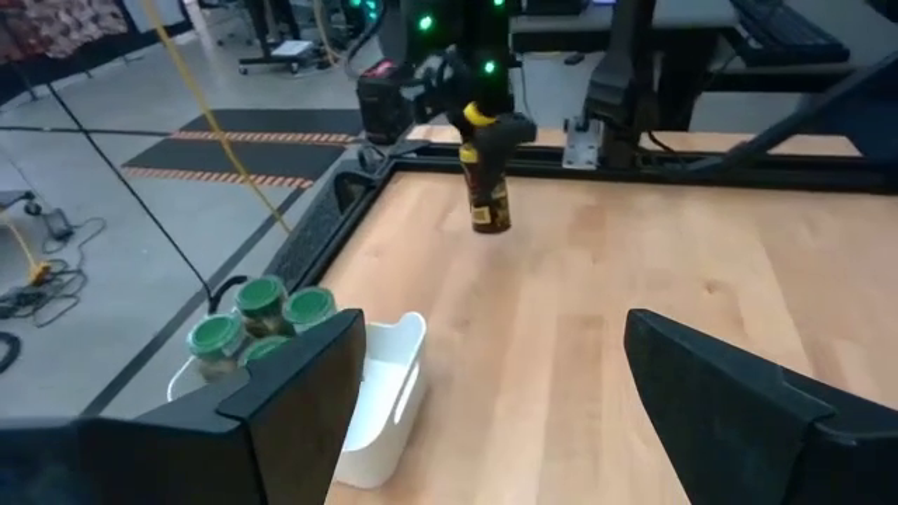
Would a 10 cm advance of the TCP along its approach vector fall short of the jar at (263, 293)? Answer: Yep
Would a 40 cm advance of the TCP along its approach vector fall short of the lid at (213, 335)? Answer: Nope
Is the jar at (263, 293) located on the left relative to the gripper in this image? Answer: Yep
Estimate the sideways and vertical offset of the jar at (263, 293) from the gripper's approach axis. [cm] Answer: Move 18 cm to the left and 11 cm down.
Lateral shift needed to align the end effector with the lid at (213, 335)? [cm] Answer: It's 21 cm to the left.
